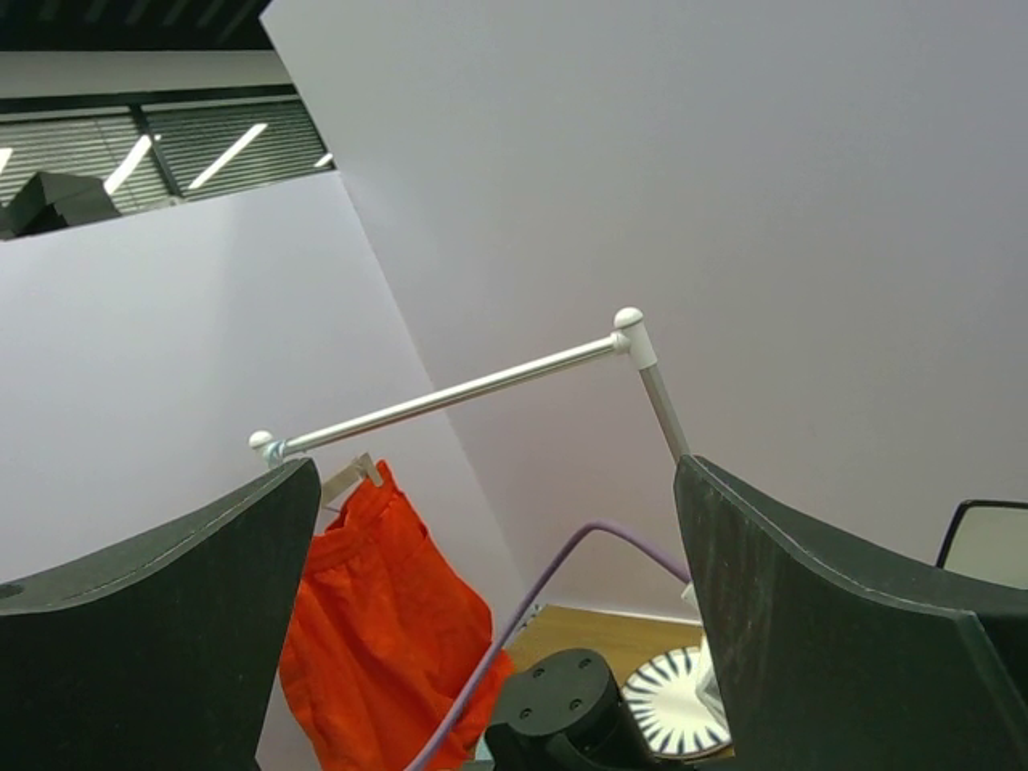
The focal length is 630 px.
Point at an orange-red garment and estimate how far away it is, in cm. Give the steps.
Position in the image: (387, 638)
Opposite edges: (299, 722), (441, 558)
Size in pixels = √((441 − 299)² + (722 − 558)²) = 217 px
Real size ≈ 31.2 cm
Distance from the camera = focal length × real size / size in pixels = 630 × 31.2 / 217 = 90.6 cm
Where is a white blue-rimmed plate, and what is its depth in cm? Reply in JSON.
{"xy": [680, 726], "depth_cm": 84.9}
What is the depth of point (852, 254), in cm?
69.7
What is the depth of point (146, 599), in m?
0.082
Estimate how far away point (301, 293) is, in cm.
106.2
